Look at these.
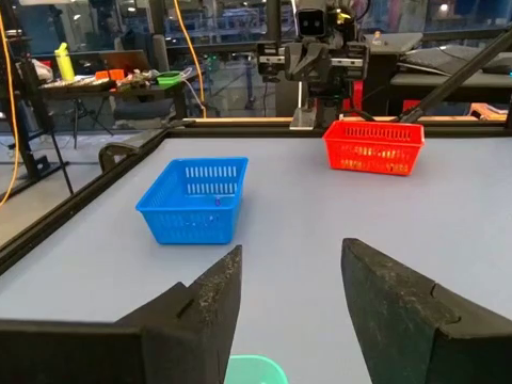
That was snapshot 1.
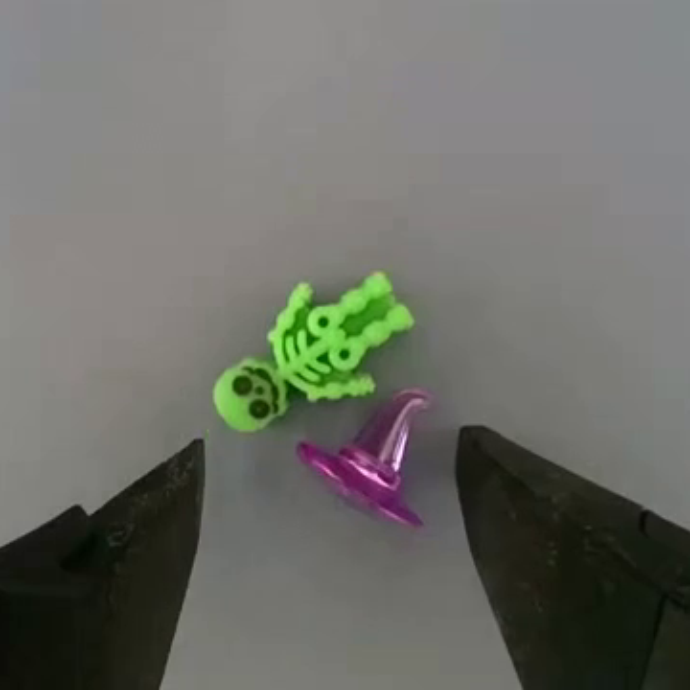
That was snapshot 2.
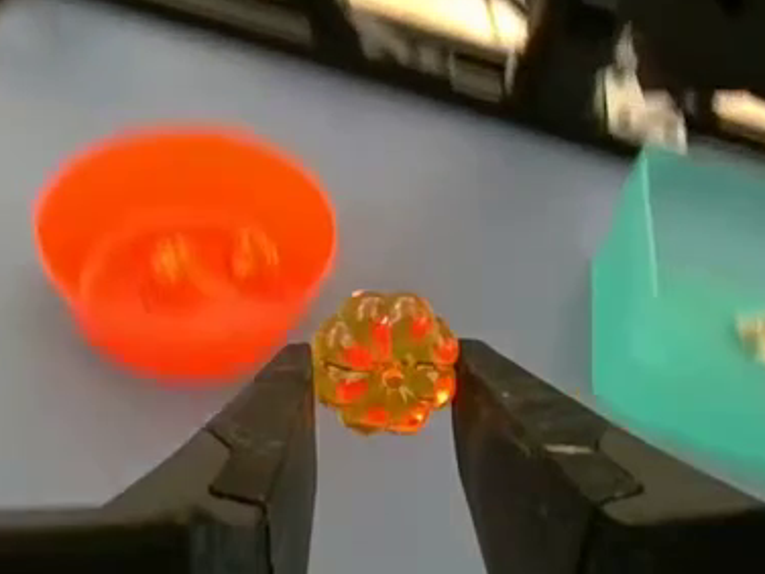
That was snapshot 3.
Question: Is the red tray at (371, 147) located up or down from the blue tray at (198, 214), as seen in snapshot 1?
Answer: up

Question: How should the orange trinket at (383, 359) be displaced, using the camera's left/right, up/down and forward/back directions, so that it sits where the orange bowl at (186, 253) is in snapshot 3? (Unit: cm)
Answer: left by 6.9cm, up by 2.1cm and forward by 19.6cm

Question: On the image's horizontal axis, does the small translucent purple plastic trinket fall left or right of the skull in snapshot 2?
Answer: right

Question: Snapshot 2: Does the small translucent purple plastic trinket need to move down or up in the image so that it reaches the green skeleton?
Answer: up

